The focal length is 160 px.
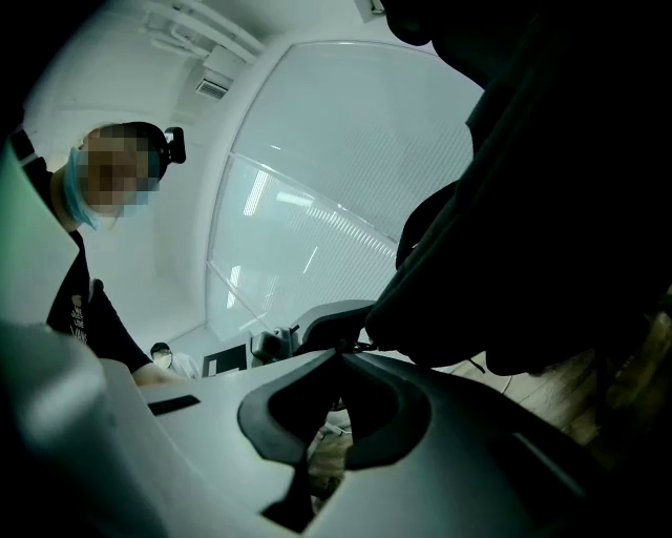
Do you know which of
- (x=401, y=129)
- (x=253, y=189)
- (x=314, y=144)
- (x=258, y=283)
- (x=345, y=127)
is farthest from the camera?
(x=258, y=283)

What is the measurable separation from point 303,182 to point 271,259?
24.74 inches

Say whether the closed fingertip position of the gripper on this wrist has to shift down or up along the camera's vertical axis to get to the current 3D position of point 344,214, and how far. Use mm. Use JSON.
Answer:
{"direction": "up", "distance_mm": 373}

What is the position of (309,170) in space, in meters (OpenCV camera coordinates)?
(-0.171, -0.643, 0.926)

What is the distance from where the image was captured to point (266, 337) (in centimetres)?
15.6

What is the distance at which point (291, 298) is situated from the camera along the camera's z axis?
1.22 m

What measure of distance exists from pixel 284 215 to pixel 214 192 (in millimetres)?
1035

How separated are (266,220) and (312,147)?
62.6 centimetres

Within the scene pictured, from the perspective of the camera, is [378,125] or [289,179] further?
[289,179]

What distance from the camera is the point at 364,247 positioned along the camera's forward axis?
894 millimetres

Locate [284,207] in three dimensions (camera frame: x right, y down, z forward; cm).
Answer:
(-36.7, -44.4, 106.0)

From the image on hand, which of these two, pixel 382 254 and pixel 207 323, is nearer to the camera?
pixel 382 254

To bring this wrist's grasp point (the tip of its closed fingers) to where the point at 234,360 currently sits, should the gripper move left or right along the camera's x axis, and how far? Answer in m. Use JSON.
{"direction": "left", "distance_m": 0.102}

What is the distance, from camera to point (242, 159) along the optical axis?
1139 mm

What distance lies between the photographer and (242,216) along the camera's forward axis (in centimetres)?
126.9

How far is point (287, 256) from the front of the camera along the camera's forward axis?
1140 millimetres

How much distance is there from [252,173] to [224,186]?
472 mm

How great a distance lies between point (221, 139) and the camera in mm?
1191

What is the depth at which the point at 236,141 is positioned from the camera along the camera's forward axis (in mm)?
1127

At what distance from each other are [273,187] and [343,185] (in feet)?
1.84

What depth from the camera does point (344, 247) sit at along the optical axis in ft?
3.10

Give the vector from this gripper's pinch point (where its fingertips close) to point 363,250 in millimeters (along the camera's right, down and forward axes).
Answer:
(169, -164, 795)

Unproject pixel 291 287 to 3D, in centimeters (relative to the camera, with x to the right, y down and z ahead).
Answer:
(-33.8, 13.4, 118.6)

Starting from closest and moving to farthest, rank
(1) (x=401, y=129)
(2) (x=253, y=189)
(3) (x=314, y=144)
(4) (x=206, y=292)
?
(1) (x=401, y=129) < (3) (x=314, y=144) < (2) (x=253, y=189) < (4) (x=206, y=292)

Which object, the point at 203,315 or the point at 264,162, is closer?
the point at 264,162

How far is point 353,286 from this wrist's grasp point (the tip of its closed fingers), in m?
0.88

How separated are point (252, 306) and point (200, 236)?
3.954ft
